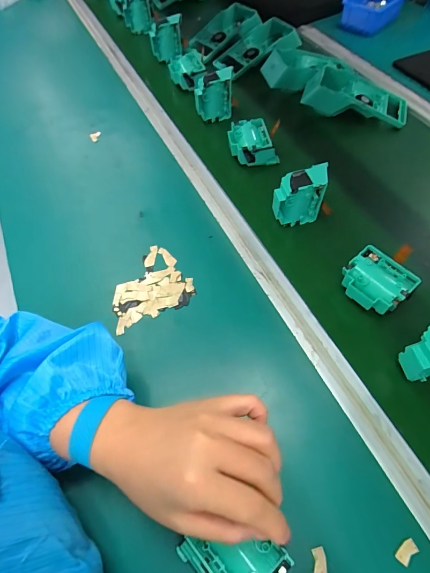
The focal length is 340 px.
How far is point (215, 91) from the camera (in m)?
0.600
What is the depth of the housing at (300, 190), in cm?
47.6
